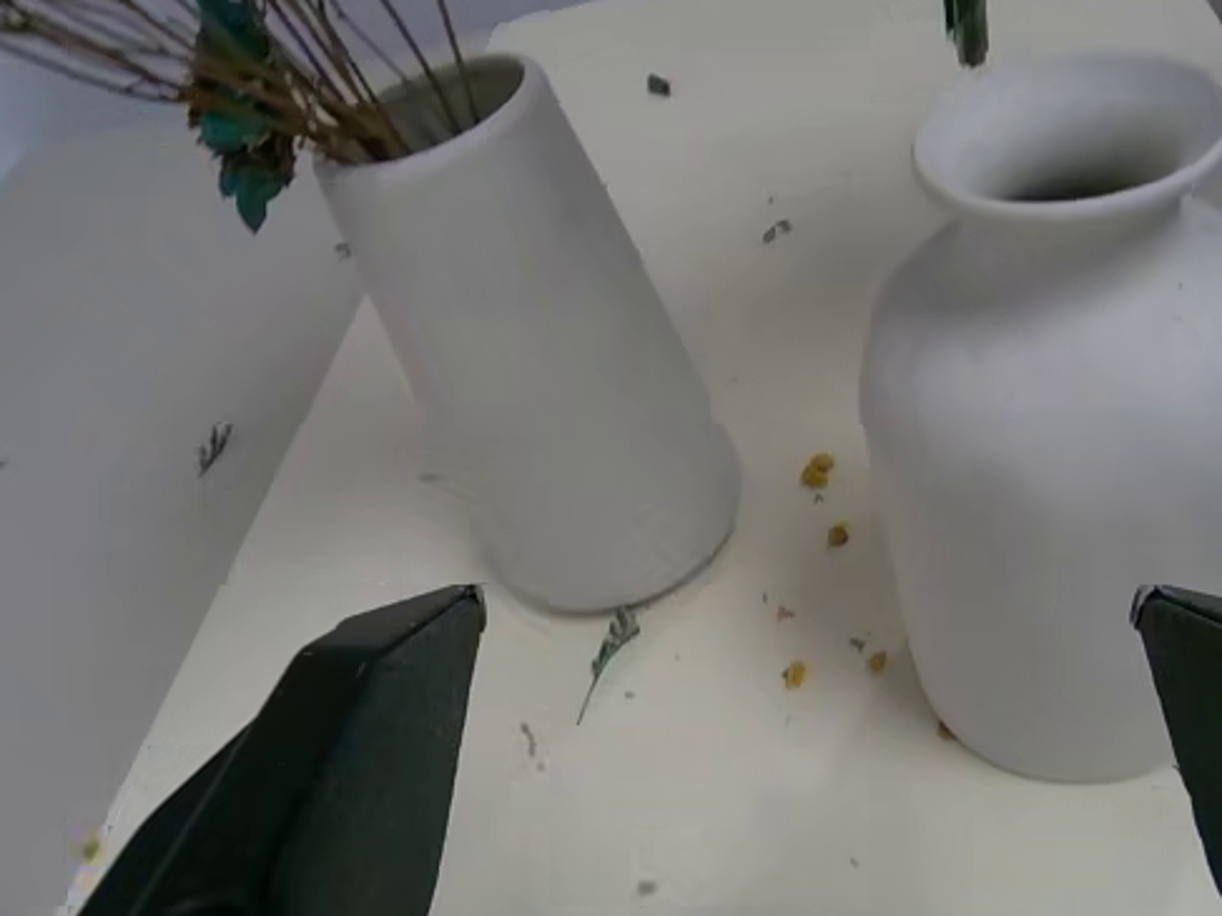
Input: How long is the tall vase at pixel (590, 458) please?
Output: My estimate is 0.142 meters.
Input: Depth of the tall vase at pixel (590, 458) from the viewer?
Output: Close to 0.250 meters.
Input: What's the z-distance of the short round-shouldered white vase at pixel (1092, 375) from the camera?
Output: The short round-shouldered white vase at pixel (1092, 375) sits about 0.147 meters away.
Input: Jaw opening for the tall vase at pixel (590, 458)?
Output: I'd put it at 0.065 meters.
